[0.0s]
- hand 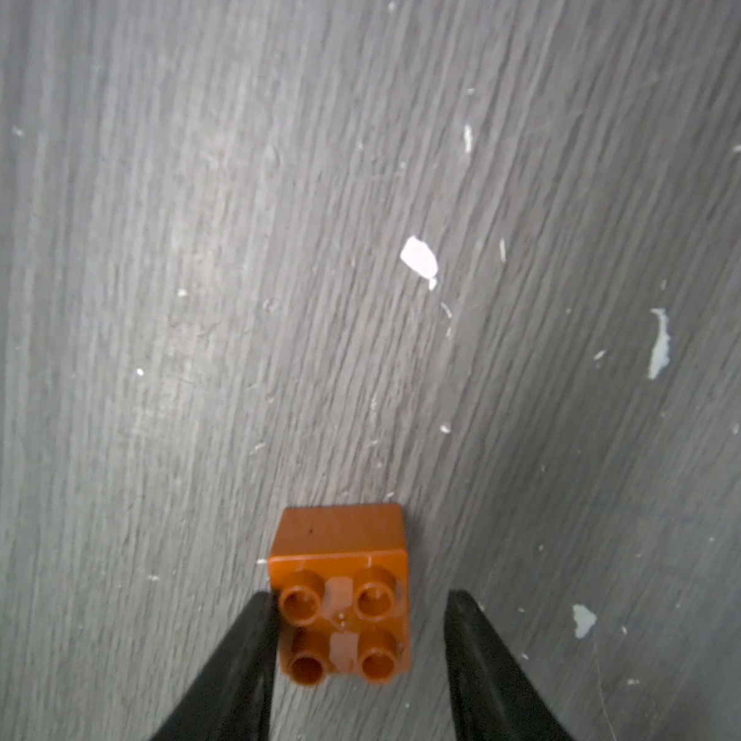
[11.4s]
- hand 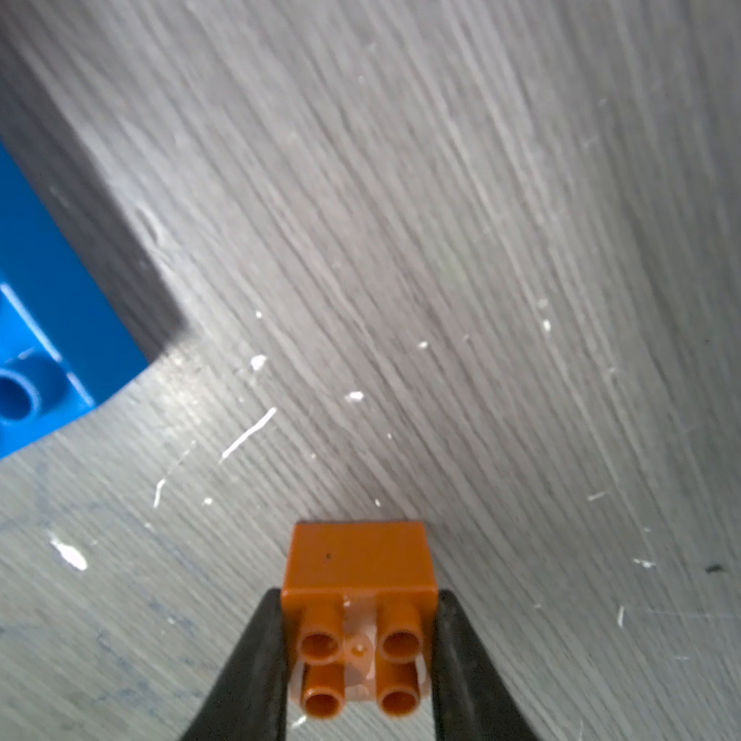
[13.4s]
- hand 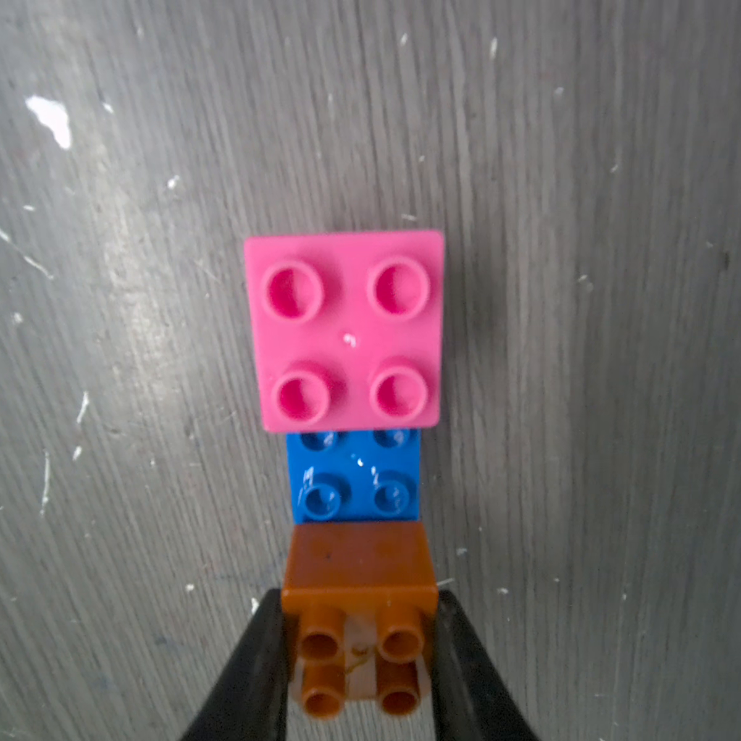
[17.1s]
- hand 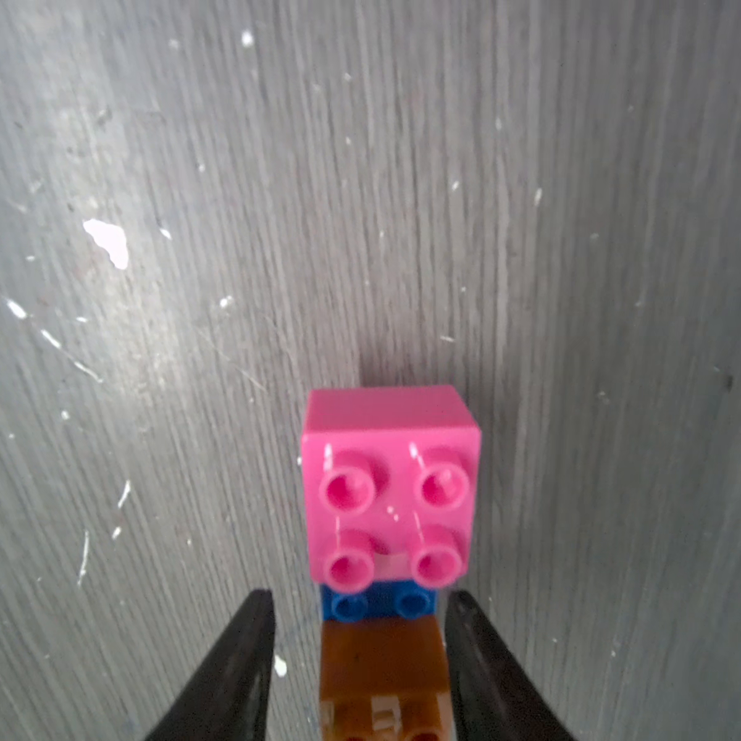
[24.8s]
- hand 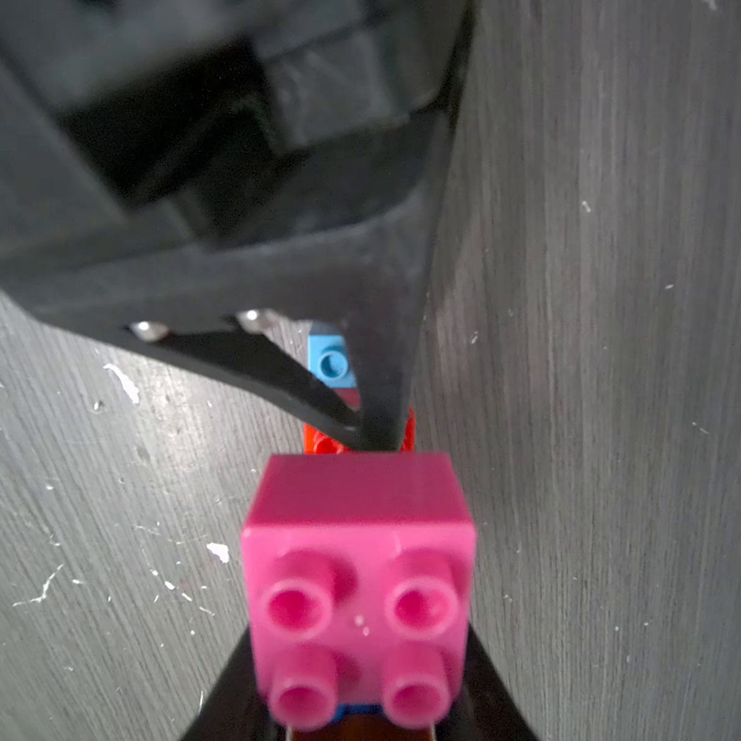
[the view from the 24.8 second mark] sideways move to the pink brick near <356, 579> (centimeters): left 0.3
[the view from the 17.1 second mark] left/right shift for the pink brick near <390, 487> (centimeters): right 0.2
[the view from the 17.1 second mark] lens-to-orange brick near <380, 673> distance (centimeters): 9.0
